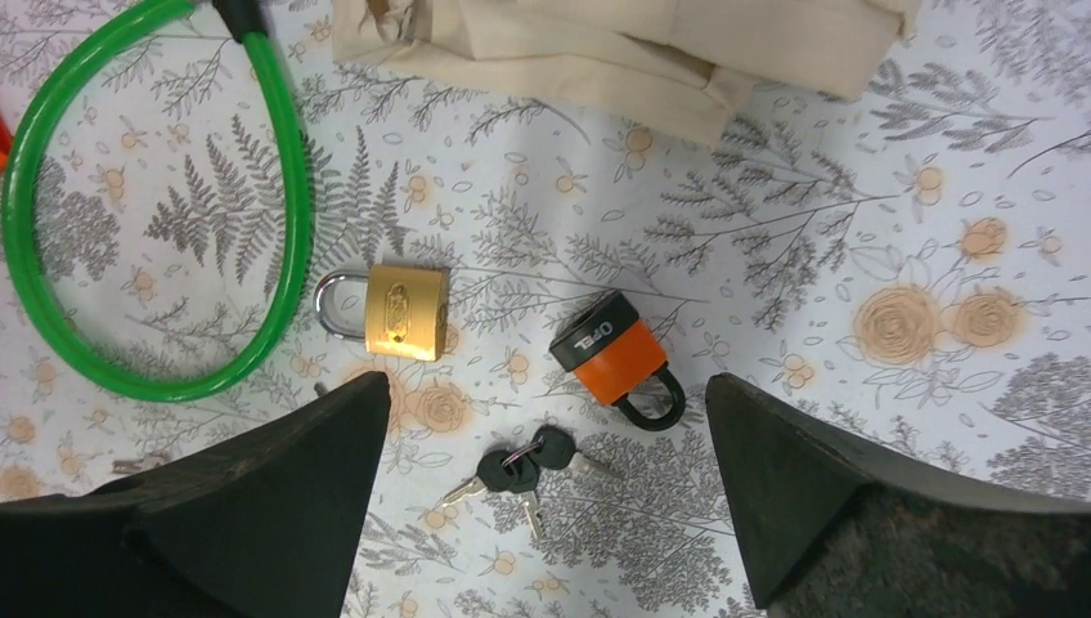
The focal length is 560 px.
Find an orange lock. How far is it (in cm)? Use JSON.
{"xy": [607, 348], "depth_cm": 27.1}
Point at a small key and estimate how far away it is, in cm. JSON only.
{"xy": [555, 456], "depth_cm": 30.0}
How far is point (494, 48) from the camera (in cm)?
26.0
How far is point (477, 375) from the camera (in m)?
0.306
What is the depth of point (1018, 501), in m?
0.071
